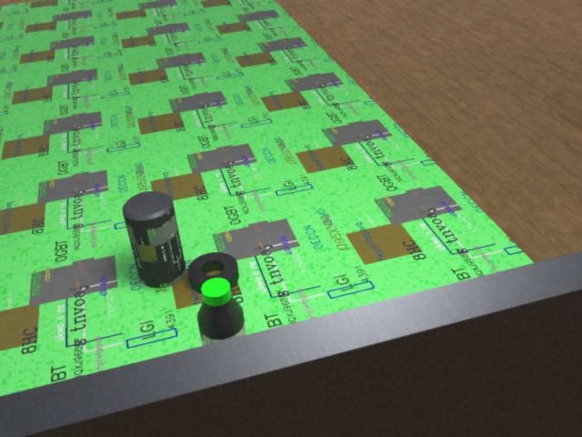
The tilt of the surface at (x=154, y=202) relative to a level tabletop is 0°.
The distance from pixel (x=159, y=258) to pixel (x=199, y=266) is 62 millimeters.
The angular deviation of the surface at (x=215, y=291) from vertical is 89°.
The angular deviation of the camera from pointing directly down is 55°.
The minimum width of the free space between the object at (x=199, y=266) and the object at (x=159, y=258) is 8 millimeters.
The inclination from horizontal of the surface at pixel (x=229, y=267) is 1°.
